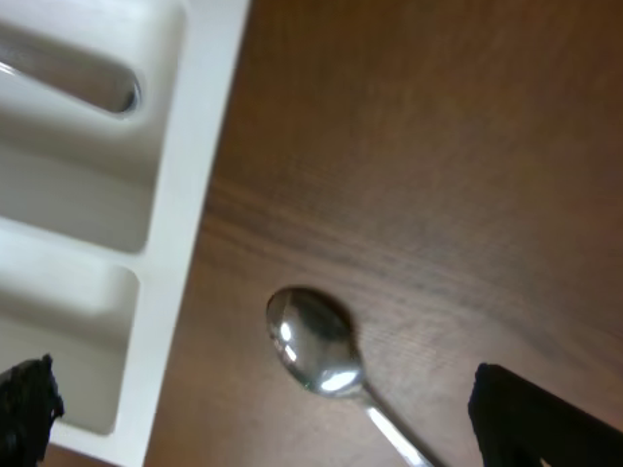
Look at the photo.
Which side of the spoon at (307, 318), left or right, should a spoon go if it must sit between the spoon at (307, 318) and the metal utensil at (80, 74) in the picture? left
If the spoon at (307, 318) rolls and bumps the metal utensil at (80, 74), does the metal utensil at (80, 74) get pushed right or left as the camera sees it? left
